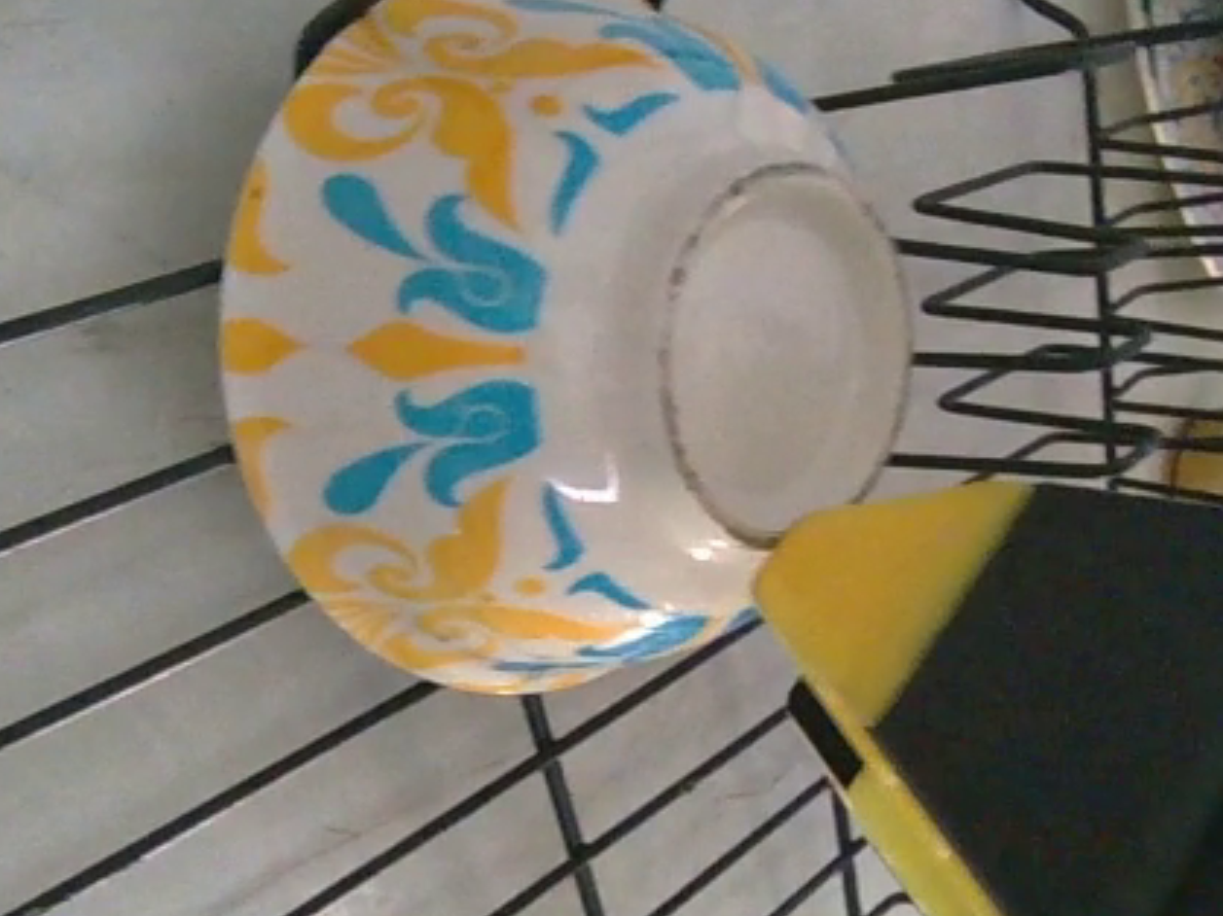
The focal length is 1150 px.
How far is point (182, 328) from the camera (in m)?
0.184
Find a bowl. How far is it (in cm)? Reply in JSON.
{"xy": [544, 322], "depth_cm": 14.0}
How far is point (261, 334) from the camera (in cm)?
15.3
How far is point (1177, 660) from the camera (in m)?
0.121
